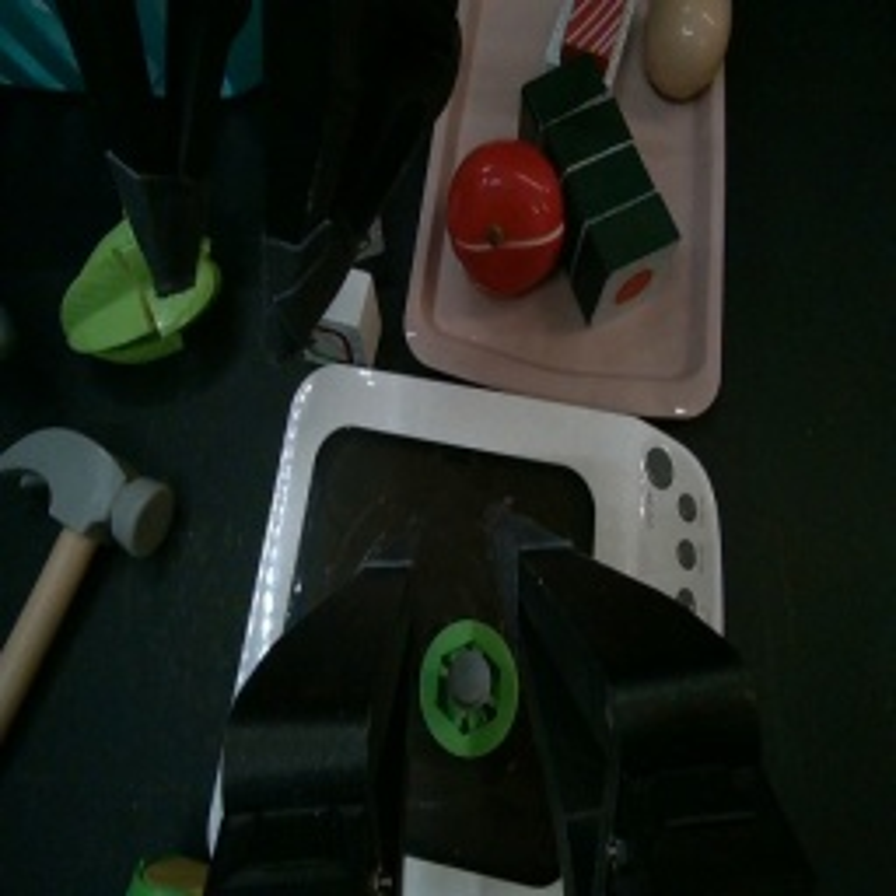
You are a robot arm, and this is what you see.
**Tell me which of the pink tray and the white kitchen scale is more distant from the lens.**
the pink tray

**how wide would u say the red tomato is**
0.053m

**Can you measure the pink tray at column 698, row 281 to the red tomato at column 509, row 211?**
0.103m

